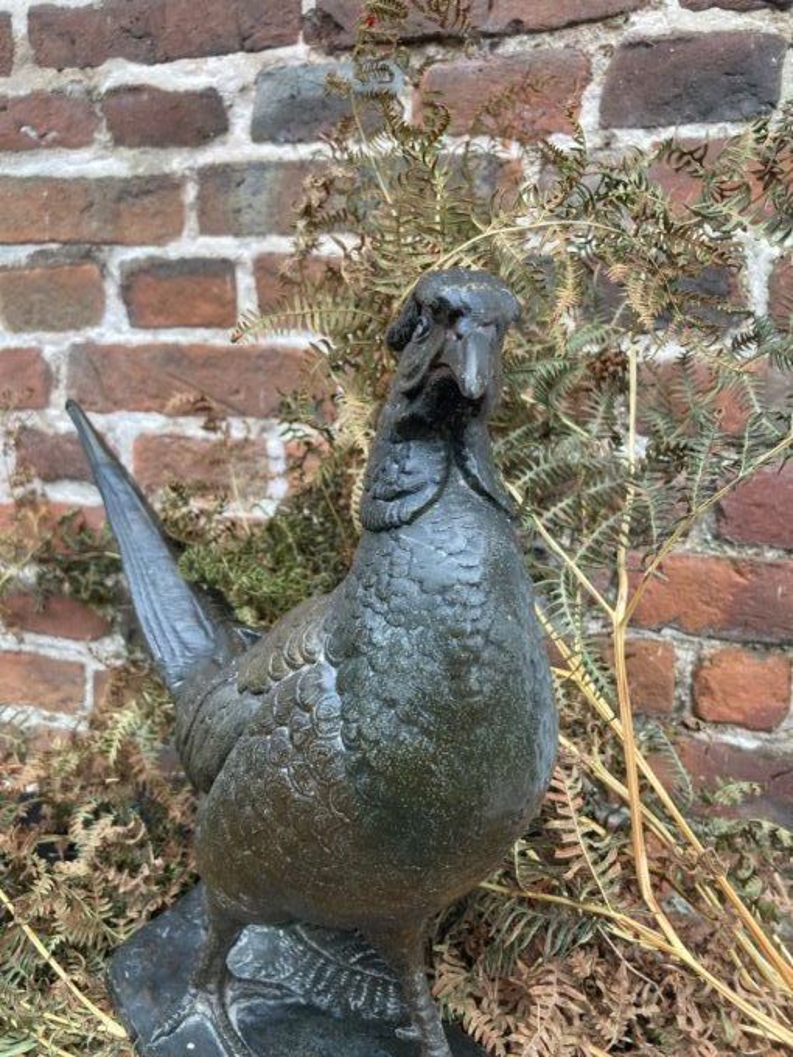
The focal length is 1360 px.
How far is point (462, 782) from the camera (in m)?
0.728
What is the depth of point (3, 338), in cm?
126.0
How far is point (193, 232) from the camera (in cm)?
117.3
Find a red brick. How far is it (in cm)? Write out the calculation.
Position in the image: (184, 376)
Endpoints: (69, 376), (299, 376)
Size in pixels = 299 - 69 = 230 px
Real size ≈ 20.5 cm
Depth = focal length * real size / size in pixels = 1360 * 20.5 / 230 = 121.2 cm
